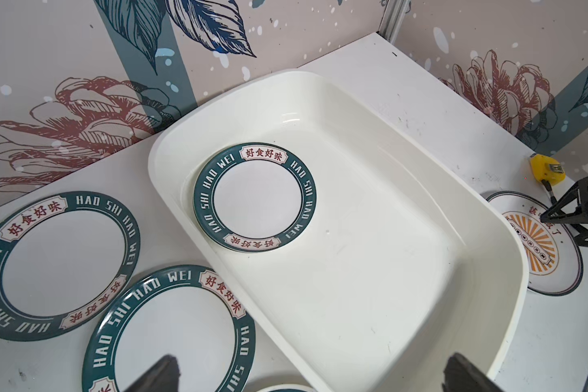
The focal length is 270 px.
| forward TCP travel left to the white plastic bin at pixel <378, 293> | 9.3 in |
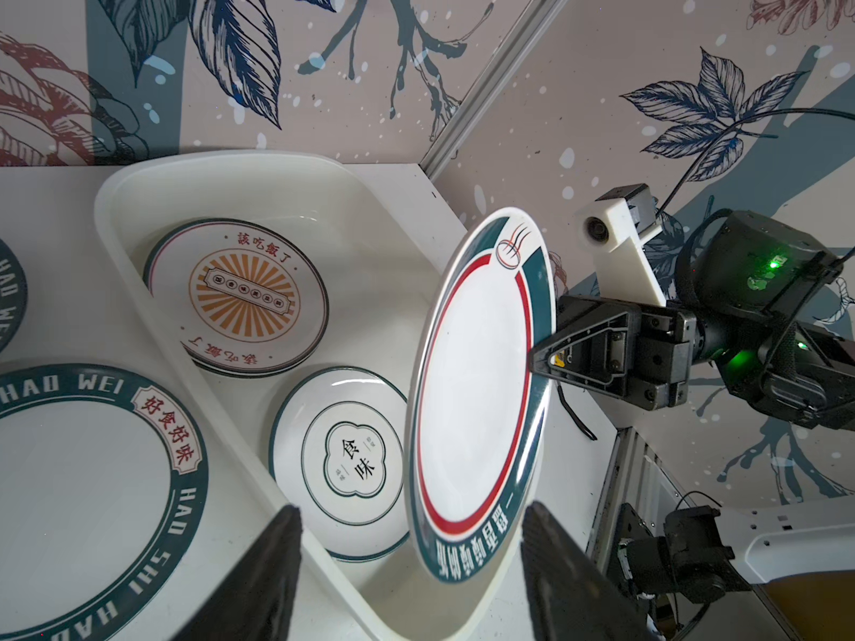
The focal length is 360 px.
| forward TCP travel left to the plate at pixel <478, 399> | 4.1 in |
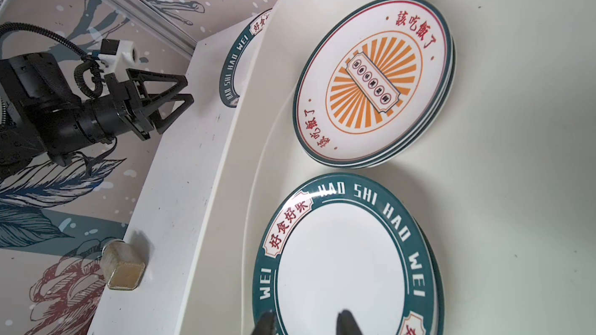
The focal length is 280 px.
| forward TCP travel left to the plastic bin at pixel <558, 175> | 4.2 in |
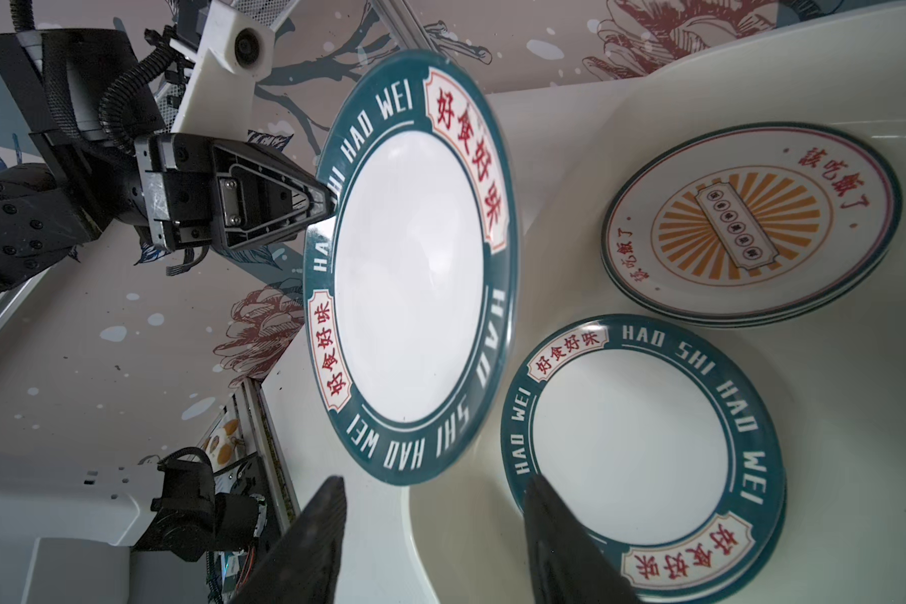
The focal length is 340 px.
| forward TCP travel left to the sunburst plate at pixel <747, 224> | 8.3 in |
